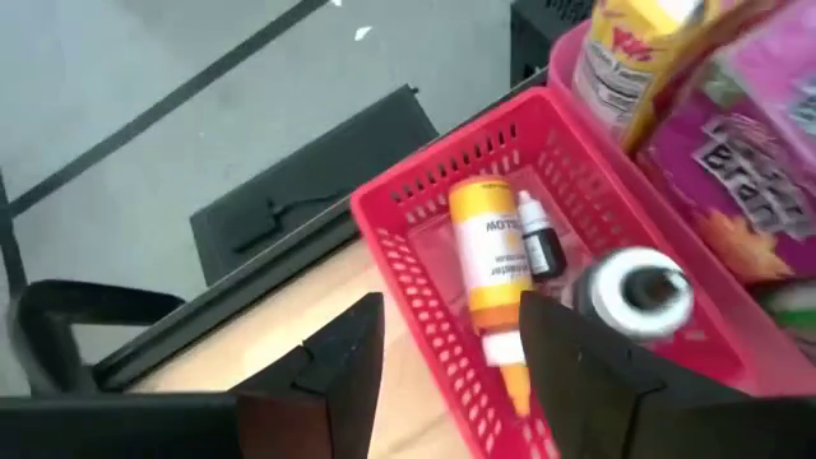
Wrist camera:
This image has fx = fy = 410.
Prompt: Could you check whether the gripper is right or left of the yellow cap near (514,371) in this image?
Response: Left

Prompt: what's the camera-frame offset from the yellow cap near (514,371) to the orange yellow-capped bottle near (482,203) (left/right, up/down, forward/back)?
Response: 0.5 inches to the left, 3.2 inches up and 0.5 inches forward

